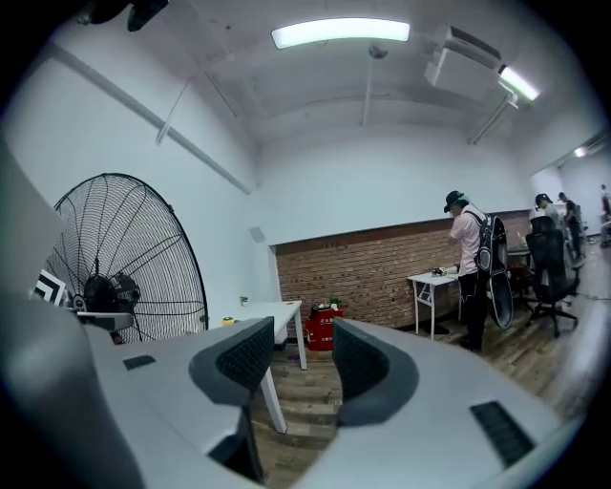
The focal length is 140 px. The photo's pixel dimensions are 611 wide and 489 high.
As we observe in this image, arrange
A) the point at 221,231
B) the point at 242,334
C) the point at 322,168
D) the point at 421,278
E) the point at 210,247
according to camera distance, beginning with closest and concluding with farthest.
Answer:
the point at 242,334, the point at 210,247, the point at 221,231, the point at 421,278, the point at 322,168

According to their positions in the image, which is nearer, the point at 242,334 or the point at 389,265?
the point at 242,334

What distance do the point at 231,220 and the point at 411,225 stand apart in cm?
211.8

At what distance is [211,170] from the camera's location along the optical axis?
1.109 metres

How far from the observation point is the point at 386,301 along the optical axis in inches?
62.43

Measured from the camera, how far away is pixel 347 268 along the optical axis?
1.732 m

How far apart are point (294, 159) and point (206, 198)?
1.337 meters

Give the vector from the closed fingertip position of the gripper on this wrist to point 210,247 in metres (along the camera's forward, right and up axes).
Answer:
(0.946, -0.748, 0.050)

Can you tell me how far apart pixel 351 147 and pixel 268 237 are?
1.675m

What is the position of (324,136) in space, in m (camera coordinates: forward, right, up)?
(1.813, 0.296, 1.638)

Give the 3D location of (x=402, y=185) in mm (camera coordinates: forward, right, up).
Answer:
(1545, 1244, 780)

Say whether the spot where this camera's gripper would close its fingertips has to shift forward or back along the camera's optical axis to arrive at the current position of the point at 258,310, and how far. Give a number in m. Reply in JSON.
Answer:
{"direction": "forward", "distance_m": 1.030}

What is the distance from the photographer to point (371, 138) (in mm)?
1670

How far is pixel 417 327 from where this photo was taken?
1369mm

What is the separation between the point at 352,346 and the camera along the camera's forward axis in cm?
7.8

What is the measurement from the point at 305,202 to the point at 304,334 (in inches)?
66.60

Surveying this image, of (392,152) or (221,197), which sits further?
(392,152)

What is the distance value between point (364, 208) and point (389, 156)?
0.885 m

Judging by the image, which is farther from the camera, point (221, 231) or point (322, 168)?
point (322, 168)

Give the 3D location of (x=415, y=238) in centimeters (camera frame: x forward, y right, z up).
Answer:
(156.3, 141.1, 11.5)

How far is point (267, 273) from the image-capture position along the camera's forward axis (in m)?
1.728

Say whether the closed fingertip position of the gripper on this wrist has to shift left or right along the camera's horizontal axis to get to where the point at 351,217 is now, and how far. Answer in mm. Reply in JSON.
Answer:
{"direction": "right", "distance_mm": 572}

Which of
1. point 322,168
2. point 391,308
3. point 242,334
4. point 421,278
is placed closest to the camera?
point 242,334

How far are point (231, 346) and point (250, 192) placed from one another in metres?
1.936

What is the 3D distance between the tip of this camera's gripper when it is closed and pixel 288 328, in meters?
1.991

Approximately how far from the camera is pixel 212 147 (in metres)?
1.025

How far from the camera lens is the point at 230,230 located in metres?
1.338
